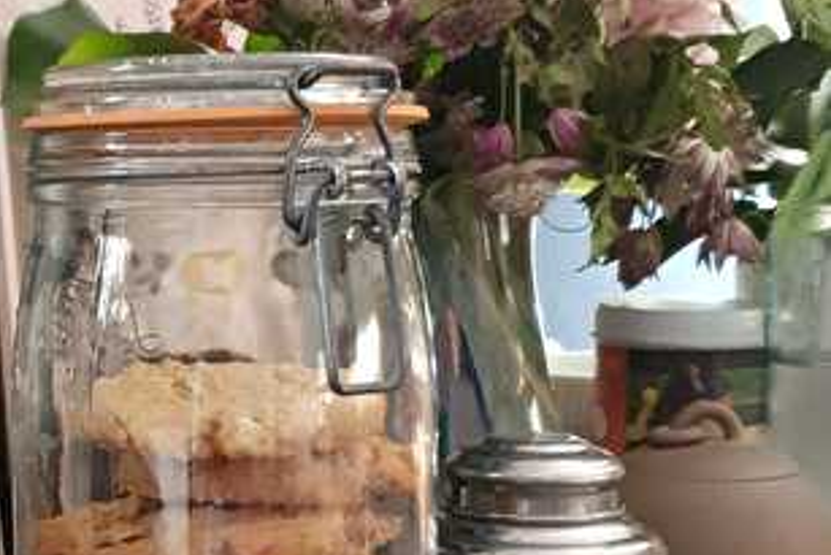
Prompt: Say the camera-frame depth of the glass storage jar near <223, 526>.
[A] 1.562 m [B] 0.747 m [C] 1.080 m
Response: B

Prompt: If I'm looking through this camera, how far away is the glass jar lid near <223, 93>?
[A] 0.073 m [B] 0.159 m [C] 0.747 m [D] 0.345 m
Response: C

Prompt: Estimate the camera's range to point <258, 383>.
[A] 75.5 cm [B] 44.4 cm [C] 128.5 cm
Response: A

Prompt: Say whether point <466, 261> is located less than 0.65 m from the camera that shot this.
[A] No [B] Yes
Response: A

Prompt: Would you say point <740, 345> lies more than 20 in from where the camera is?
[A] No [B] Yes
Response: B

